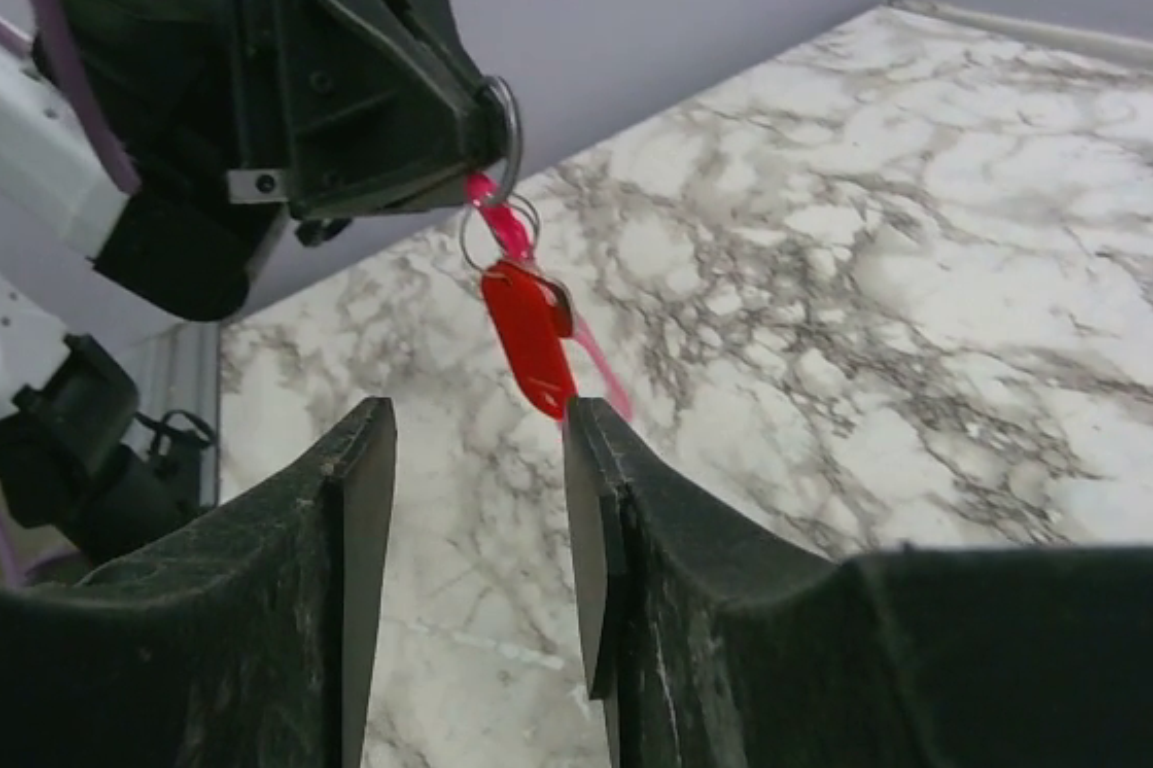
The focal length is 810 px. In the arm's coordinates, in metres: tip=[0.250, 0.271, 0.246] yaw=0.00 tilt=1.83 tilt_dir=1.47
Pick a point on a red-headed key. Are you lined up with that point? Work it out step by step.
Red-headed key: pixel (519, 307)
Going straight down, the gripper lands: below the picture
Error right in the picture ≈ 0.004 m
Error up in the picture ≈ 0.055 m
Picture right, in the arm's axes = (cos(yaw), sin(yaw)) = (cos(0.00), sin(0.00)) = (1.000, 0.000)
Picture up, in the arm's axes = (-sin(yaw), cos(yaw)) = (0.000, 1.000)
Move = error right × picture right + error up × picture up = 0.004 × (1.000, 0.000) + 0.055 × (0.000, 1.000) = (0.004, 0.055) m
Goal = tip + move = (0.250, 0.271) + (0.004, 0.055) = (0.254, 0.326) m
Length of the move = √(0.004² + 0.055²) = 0.055 m
Lined up (within 0.02 m)? 0.055 ≥ 0.02, so no
